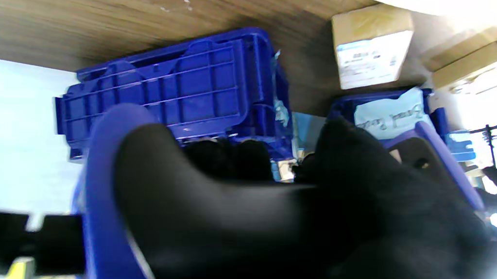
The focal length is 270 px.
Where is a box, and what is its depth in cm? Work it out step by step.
Pixel: (374, 28)
Edge pixels: (335, 51), (411, 38)
Apparent span = sqrt((411 - 335)^2 + (51 - 38)^2) = 77 px
Real span ≈ 8.2 cm
Distance = focal length * real span / apparent span = 270 * 8.2 / 77 = 28.8 cm
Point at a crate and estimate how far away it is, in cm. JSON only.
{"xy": [208, 82], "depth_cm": 28.2}
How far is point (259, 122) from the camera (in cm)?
28.8
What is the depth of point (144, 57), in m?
0.334
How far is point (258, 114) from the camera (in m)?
0.289
